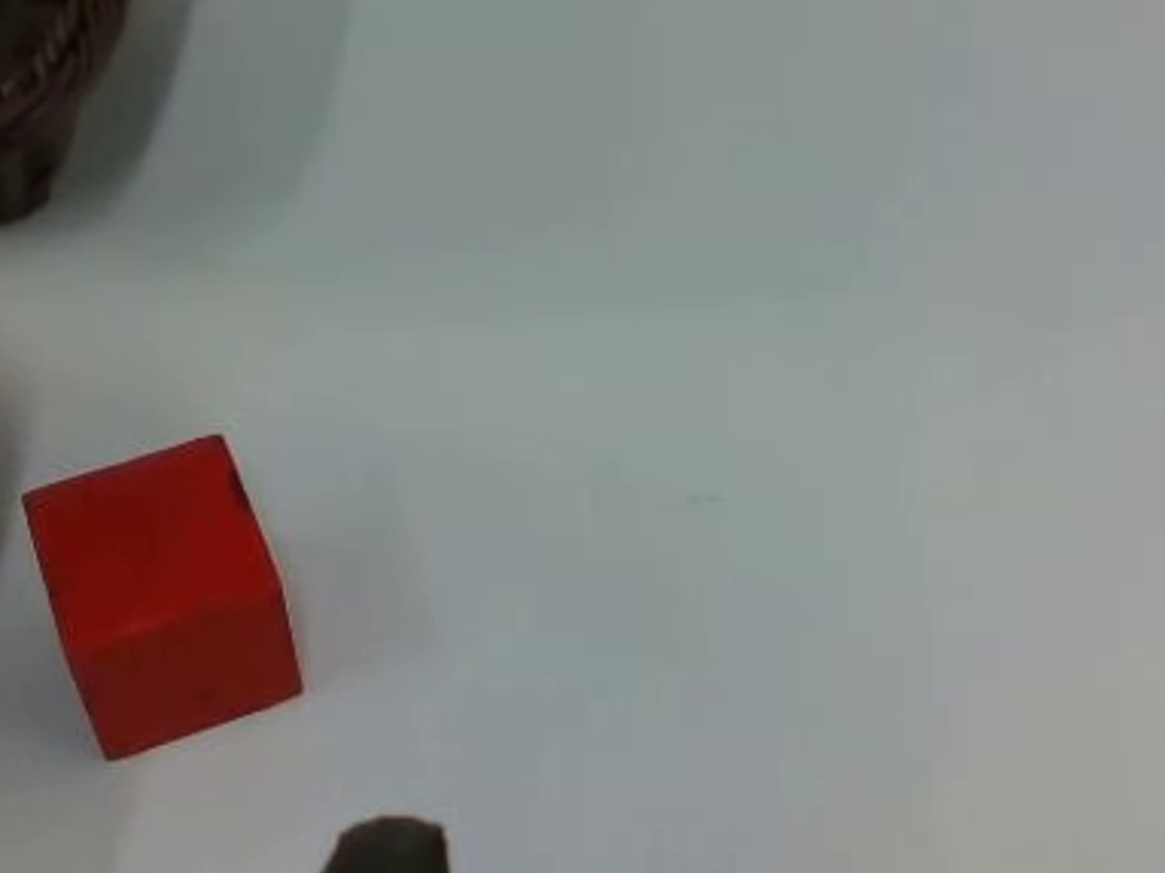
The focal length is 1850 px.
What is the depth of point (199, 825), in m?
0.428
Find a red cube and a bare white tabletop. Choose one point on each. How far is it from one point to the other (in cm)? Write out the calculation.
Red cube: at (159, 597), depth ~ 41.0 cm
Bare white tabletop: at (929, 418), depth ~ 50.0 cm
Gap across the image ~ 19.4 cm
Depth gap = 50.0 - 41.0 = 9.0 cm
Straight-line distance = sqrt(gap across the image**2 + depth gap**2) = sqrt(19.4**2 + 9.0**2) = 21.4 cm
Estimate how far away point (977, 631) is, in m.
0.455
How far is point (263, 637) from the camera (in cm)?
42.3
